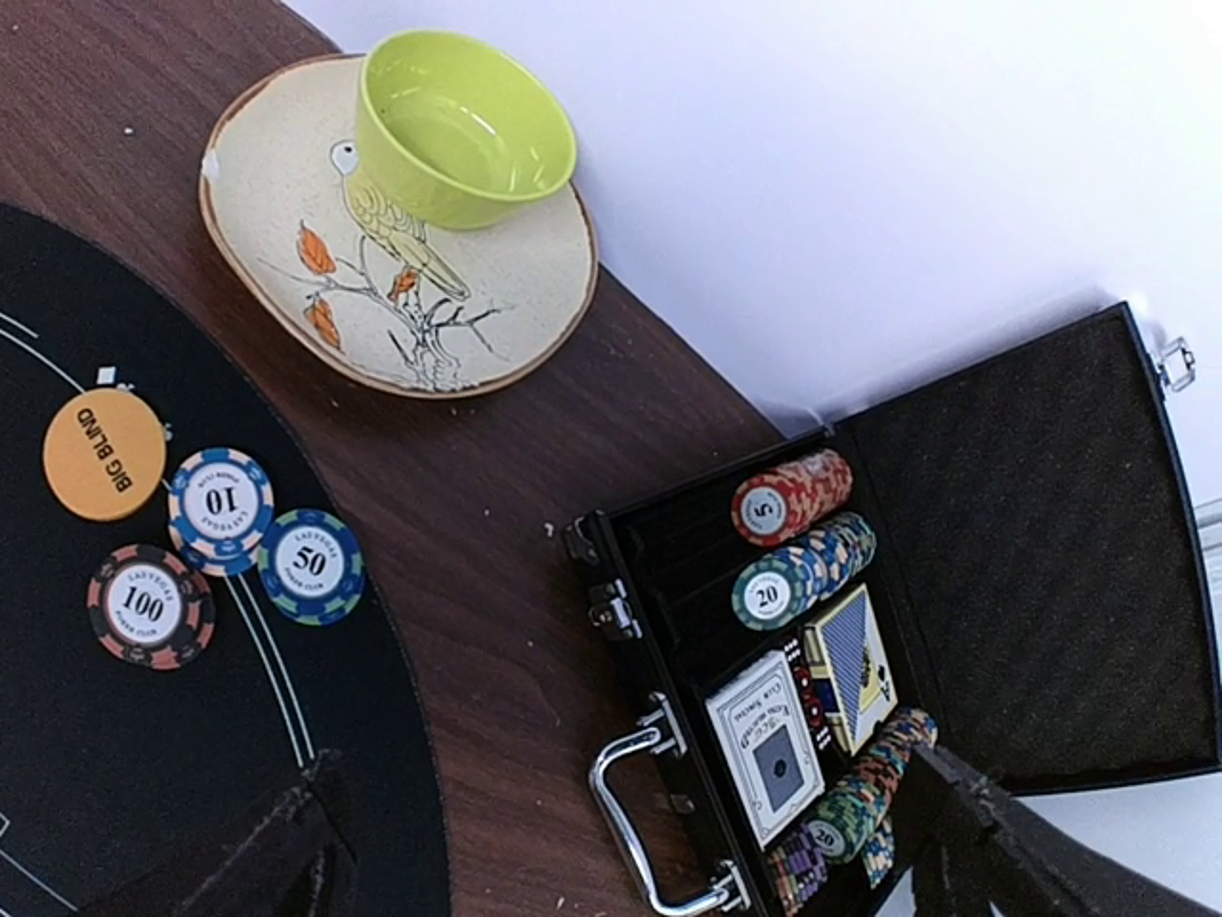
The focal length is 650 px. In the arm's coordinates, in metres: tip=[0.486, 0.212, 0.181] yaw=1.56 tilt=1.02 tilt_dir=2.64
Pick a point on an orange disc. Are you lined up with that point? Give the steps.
Orange disc: pixel (104, 453)
Where the gripper would land if lowered straight down: (365, 751)
Error right in the picture ~ -0.115 m
Error up in the picture ~ 0.088 m
Picture right, in the arm's axes = (cos(yaw), sin(yaw)) = (cos(1.56), sin(1.56)) = (0.011, 1.000)
Picture up, in the arm's axes = (-sin(yaw), cos(yaw)) = (-1.000, 0.011)
Move = error right * picture right + error up * picture up = -0.115 * (0.011, 1.000) + 0.088 * (-1.000, 0.011) = (-0.089, -0.114) m
Target = tip + move = (0.486, 0.212) + (-0.089, -0.114) = (0.397, 0.098) m
Length of the move = sqrt((-0.089)**2 + (-0.114)**2) = 0.145 m
Lined up (within 0.02 m)? 0.145 >= 0.02, so no
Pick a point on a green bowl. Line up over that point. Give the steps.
Green bowl: pixel (464, 125)
Where the gripper would land if lowered straight down: (365, 751)
Error right in the picture ~ -0.008 m (measured in the arm's xy plane; from this camera angle, the point appears right of the landing spot)
Error up in the picture ~ 0.295 m
Picture right, in the arm's axes = (cos(yaw), sin(yaw)) = (cos(1.56), sin(1.56)) = (0.011, 1.000)
Picture up, in the arm's axes = (-sin(yaw), cos(yaw)) = (-1.000, 0.011)
Move = error right * picture right + error up * picture up = -0.008 * (0.011, 1.000) + 0.295 * (-1.000, 0.011) = (-0.295, -0.005) m
Target = tip + move = (0.486, 0.212) + (-0.295, -0.005) = (0.191, 0.207) m
Length of the move = sqrt((-0.295)**2 + (-0.005)**2) = 0.295 m
Lined up before moving (within 0.02 m)? 0.295 >= 0.02, so no
